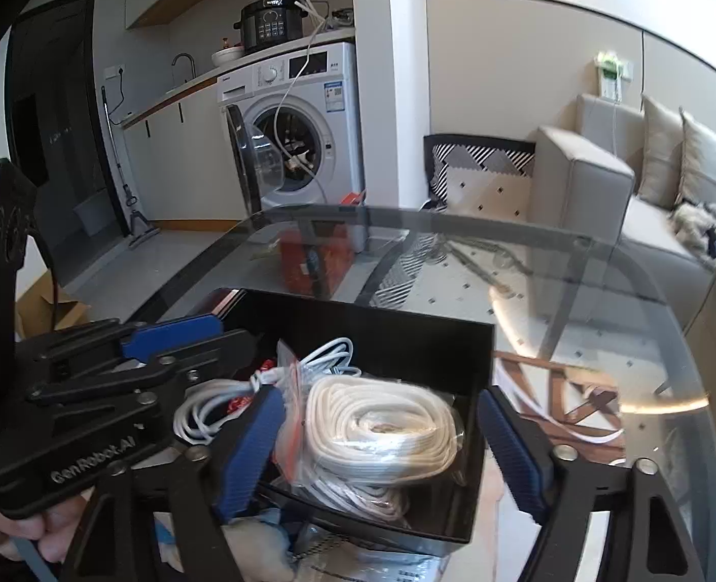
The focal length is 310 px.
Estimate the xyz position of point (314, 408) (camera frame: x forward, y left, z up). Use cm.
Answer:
(14.1, 2.2, -5.6)

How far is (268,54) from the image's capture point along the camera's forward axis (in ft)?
2.962

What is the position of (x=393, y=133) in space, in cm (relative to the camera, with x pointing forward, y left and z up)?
(95.0, -11.1, 53.2)

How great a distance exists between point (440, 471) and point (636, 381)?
218 mm

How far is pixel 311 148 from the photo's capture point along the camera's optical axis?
1062 millimetres

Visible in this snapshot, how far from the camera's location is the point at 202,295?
36.7 centimetres

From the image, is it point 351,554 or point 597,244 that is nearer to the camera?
point 351,554

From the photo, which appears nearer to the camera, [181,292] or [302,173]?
[181,292]

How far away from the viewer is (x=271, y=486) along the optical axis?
0.345 feet

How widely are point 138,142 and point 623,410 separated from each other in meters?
2.405

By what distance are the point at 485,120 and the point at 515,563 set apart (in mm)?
1552

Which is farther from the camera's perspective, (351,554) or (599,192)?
(599,192)

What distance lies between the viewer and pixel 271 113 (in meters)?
1.007

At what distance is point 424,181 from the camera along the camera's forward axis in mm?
1402

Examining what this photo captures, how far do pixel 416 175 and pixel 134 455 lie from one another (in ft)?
4.439

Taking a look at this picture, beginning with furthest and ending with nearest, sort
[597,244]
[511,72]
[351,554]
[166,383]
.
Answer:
[511,72] → [597,244] → [351,554] → [166,383]

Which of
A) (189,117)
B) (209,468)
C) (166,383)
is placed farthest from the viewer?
(189,117)

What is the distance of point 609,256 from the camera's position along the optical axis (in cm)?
35.6

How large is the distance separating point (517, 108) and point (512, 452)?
4.990 ft

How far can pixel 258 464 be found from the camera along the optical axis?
78 millimetres

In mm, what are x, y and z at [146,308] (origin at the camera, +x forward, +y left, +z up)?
(366, 300, -19)

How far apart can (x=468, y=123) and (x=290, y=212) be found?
45.48 inches

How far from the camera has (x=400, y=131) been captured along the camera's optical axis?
3.195 feet
